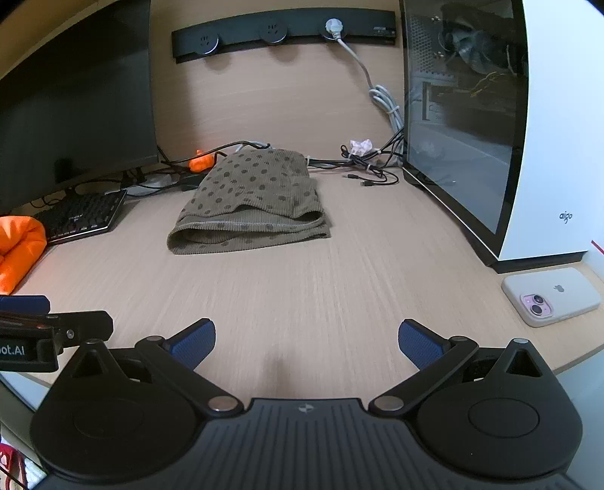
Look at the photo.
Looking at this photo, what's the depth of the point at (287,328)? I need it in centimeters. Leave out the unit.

23.3

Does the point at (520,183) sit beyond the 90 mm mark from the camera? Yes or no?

Yes.

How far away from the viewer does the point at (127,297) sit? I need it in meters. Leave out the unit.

0.278

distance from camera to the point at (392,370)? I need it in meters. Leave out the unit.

0.189

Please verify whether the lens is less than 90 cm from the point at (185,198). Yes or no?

Yes.

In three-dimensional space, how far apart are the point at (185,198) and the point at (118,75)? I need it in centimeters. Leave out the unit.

31.2

